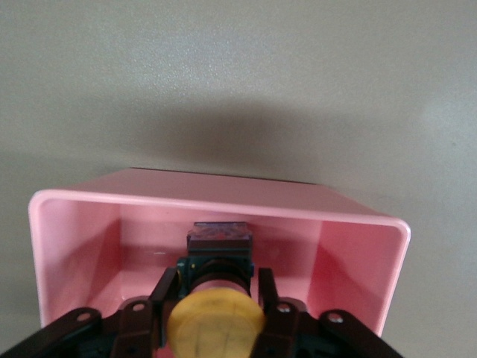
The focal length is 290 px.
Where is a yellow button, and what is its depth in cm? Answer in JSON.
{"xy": [216, 322], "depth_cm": 10.5}
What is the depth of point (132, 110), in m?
0.161
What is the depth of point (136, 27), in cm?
15.1
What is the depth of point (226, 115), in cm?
16.5
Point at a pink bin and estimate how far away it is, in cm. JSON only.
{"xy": [108, 233], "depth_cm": 15.9}
